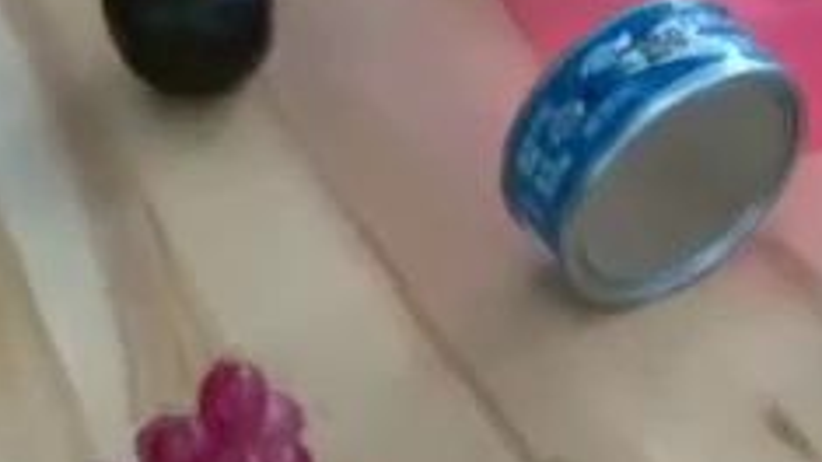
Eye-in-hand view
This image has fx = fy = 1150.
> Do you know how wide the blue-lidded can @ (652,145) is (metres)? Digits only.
0.075
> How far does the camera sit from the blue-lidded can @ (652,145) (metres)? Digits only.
0.294
